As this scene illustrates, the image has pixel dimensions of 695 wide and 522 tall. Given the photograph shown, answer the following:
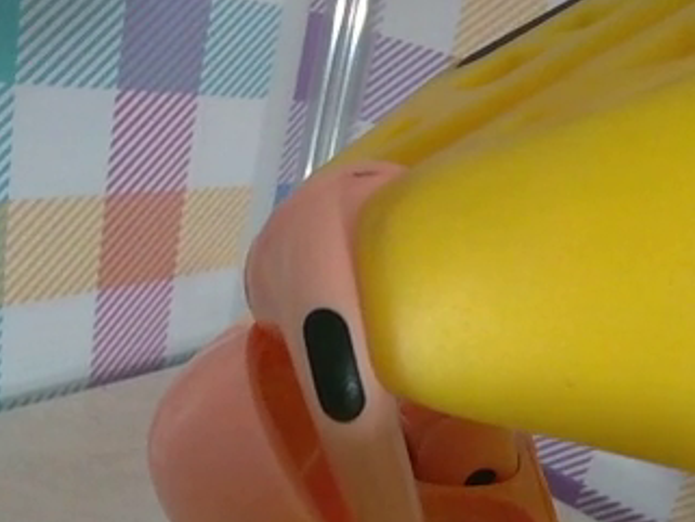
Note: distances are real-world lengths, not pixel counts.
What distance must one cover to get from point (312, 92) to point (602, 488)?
0.50 metres

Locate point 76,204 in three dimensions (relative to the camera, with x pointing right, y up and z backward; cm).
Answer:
(-22.1, 4.5, -73.7)

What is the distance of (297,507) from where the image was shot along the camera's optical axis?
63 millimetres

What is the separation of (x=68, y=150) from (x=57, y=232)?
0.224ft

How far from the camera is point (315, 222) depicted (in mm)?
62

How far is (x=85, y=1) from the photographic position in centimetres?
68.7

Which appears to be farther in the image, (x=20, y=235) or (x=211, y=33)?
(x=211, y=33)

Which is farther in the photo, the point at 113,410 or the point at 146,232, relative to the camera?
the point at 146,232

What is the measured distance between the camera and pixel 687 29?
62 millimetres

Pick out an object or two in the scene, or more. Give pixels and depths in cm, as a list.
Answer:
- pink earbud [336,377]: 6.0 cm

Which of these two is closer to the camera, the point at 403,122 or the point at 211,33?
the point at 403,122

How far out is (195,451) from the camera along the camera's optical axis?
0.213 ft

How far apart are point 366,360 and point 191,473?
1.7 cm

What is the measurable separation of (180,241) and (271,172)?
131 millimetres

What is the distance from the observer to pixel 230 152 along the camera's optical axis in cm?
85.8

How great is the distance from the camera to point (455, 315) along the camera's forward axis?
0.06 meters

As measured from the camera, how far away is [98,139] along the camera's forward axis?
733mm

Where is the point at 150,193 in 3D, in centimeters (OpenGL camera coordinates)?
(-17.4, 5.8, -79.5)
